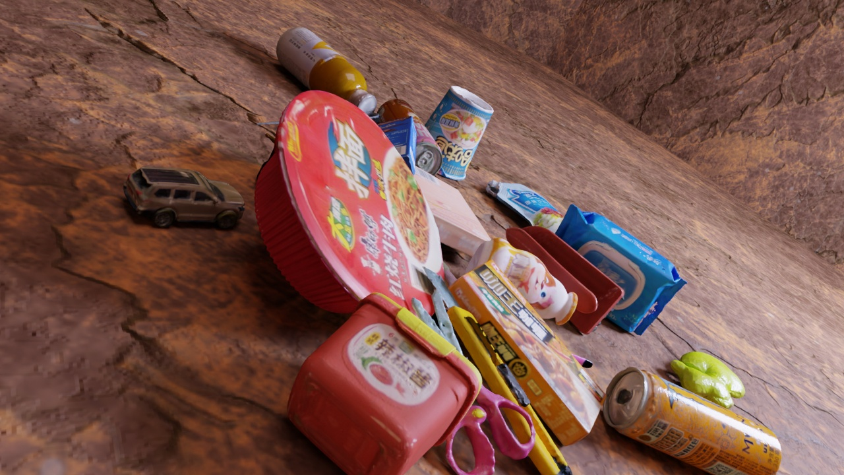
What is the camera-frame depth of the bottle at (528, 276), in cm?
59.7
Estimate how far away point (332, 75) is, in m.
0.844
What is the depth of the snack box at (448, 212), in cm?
68.7
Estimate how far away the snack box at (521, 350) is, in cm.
50.1
